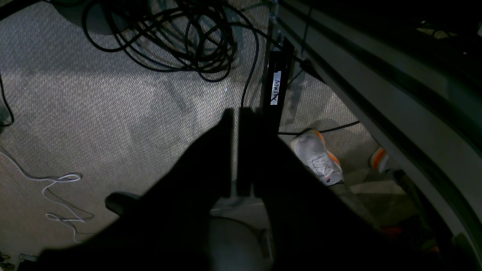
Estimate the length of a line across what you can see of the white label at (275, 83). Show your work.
True span ≈ 10.3 cm
Edges: (273, 104), (277, 71)
Span in pixels = √((277 - 273)² + (104 - 71)²) = 33 px
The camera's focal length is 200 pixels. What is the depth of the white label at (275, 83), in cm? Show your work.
Depth = focal length · true span / span in pixels = 200 · 10.3 / 33 = 62.4 cm
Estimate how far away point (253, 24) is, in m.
0.564
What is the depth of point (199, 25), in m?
0.559
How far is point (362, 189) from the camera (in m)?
1.068
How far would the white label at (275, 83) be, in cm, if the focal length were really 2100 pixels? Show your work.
Depth = focal length · true span / span in pixels = 2100 · 10.3 / 33 = 655.5 cm
